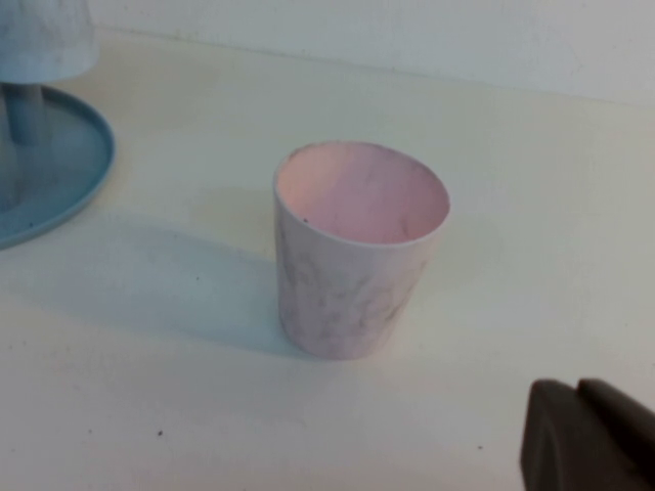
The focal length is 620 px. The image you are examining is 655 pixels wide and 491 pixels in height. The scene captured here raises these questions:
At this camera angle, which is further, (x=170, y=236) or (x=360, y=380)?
(x=170, y=236)

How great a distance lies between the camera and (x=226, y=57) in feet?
1.83

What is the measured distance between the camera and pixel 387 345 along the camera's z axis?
32.8cm

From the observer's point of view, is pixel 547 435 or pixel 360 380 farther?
pixel 360 380

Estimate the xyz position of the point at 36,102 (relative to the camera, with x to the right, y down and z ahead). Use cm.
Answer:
(-18.1, -9.8, 39.3)

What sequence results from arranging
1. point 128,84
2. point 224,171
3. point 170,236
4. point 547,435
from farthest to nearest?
point 128,84 > point 224,171 > point 170,236 > point 547,435

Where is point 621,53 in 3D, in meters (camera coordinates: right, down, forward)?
(0.273, -0.189, 0.577)

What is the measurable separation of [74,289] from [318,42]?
353mm

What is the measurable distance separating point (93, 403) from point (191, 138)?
0.23 metres

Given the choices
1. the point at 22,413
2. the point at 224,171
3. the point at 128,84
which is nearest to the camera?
the point at 22,413

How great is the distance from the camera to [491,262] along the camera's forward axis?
396mm

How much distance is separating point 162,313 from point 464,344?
0.530ft

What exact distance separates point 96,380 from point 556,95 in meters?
0.50

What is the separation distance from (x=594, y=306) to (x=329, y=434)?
19.4 cm

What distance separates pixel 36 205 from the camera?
1.203 ft

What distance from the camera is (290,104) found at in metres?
0.51

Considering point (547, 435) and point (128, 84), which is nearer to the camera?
point (547, 435)

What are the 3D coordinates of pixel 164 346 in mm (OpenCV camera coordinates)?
(-79, 43, 306)

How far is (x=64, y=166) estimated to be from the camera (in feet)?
1.31

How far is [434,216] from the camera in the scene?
0.28 m

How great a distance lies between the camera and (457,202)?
440mm

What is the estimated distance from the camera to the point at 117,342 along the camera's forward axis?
30.3 centimetres

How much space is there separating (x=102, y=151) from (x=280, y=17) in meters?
0.23
